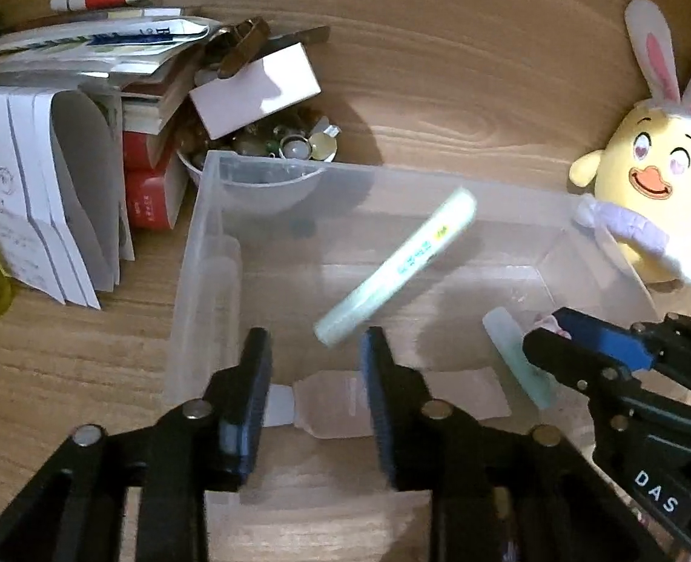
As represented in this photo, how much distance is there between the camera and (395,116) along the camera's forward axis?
11.45 inches

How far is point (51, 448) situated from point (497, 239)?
307mm

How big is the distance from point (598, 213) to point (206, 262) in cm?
32.5

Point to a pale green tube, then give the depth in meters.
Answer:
(400,266), 0.174 meters

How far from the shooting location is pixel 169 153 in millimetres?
196

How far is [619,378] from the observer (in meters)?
0.111

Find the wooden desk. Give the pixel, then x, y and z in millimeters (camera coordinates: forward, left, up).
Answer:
(439, 54), at (251, -79, 178)

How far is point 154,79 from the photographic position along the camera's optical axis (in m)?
0.142

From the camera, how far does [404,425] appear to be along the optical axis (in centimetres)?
8.2

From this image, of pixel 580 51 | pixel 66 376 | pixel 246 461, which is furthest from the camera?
pixel 580 51

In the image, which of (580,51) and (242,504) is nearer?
(242,504)

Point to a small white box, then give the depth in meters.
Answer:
(254,90), 0.189 meters

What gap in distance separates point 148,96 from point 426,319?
0.203 metres

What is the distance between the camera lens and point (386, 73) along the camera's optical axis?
26.1 cm

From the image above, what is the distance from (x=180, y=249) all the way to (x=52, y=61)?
145 mm

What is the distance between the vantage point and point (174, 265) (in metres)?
0.218

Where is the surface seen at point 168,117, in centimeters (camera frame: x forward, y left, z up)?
(17.3, 9.7, 8.9)

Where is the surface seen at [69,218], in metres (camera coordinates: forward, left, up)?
(0.133, 0.125, 0.026)

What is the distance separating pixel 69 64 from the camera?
10.6cm

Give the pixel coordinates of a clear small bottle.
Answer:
(330, 408)

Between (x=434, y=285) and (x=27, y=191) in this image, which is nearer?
(x=27, y=191)
